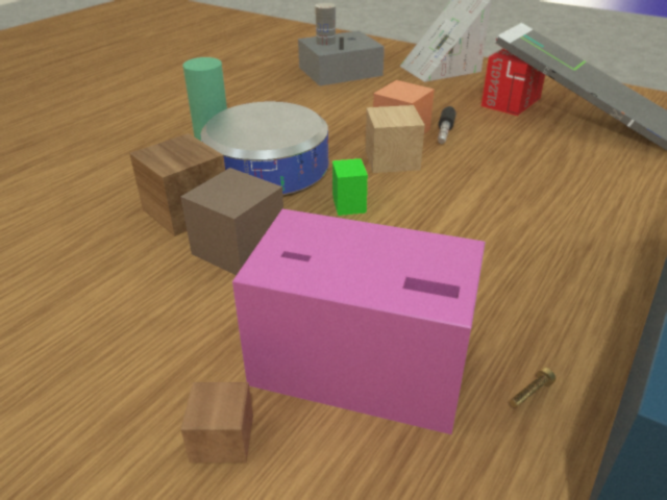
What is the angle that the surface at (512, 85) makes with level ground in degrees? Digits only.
90

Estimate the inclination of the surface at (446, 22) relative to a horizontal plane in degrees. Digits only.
47

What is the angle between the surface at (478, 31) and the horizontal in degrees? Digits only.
90

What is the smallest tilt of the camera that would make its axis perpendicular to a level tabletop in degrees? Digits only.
53

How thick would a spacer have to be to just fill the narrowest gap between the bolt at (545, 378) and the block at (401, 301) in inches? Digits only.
0.8

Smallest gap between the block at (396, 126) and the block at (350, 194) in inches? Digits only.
1.2

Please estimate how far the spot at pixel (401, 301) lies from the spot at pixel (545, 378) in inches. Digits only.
3.4

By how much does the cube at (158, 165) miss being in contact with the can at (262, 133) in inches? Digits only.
0.3

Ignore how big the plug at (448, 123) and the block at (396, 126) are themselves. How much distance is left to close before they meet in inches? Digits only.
0.8

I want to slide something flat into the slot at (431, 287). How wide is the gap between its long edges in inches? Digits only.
0.3

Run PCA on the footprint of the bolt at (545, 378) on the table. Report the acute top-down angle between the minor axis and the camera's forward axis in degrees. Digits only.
39

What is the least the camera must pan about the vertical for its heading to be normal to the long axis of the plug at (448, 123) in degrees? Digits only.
75

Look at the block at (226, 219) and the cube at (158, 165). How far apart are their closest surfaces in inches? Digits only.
0.5

